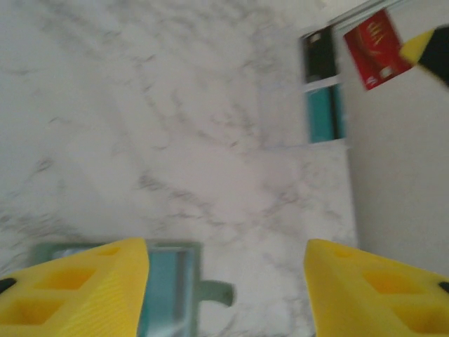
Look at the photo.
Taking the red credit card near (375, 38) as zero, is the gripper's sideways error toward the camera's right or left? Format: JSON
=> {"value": "left"}
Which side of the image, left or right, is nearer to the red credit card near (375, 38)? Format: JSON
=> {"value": "right"}
